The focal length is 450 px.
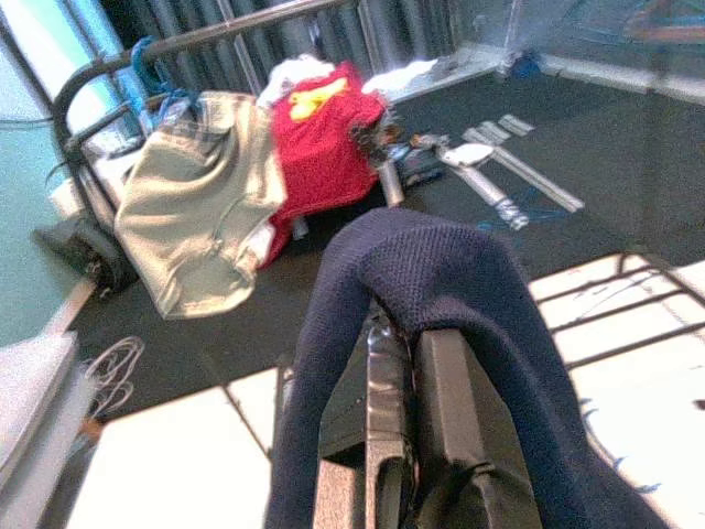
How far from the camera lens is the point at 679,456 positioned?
0.81 meters

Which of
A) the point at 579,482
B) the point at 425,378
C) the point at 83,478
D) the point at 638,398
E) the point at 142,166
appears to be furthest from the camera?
the point at 83,478

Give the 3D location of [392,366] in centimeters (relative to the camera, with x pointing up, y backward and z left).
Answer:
(-1.7, -7.6, -0.6)

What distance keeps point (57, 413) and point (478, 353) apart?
1.28 m

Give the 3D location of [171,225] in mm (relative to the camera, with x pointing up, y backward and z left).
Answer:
(50, -551, 229)

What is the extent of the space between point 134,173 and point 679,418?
1.00 meters

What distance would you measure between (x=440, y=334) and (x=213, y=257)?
1.784ft

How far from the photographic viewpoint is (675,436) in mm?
836

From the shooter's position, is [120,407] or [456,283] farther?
[120,407]

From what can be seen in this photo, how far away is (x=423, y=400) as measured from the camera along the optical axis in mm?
69

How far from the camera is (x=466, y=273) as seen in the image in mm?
87

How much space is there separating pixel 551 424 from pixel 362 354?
45 mm

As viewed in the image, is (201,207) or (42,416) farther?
(42,416)

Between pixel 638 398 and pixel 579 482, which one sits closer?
pixel 579 482

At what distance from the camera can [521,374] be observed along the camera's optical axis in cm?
9.1

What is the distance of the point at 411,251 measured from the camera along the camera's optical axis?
8.7cm

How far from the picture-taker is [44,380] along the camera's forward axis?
1.04m

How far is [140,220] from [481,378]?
1.757ft

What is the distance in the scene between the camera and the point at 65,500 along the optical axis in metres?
1.12

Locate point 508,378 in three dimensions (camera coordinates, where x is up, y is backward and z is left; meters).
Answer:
(-0.022, -0.090, -0.029)

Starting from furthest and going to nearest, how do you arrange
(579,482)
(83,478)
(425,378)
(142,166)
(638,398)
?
(83,478)
(638,398)
(142,166)
(579,482)
(425,378)

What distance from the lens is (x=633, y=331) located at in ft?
3.46

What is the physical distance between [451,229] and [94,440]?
148.2 centimetres
